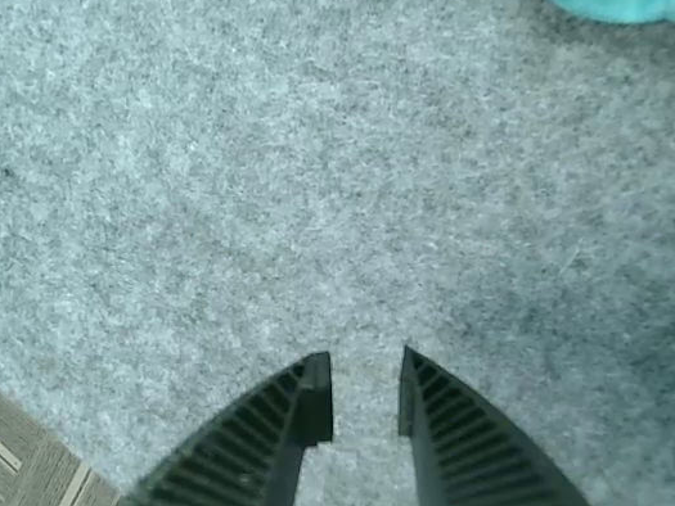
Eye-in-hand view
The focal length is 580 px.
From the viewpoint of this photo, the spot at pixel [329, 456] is 7 inches away.
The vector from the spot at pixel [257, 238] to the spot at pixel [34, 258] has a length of 4 inches.
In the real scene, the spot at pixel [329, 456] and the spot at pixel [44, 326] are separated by 5 inches, point to point.
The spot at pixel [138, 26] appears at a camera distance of 8 inches.
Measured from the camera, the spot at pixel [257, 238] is 7 inches away.
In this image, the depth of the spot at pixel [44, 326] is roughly 8 inches.
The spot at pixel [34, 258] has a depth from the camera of 9 inches.
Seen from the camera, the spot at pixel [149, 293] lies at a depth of 8 inches.
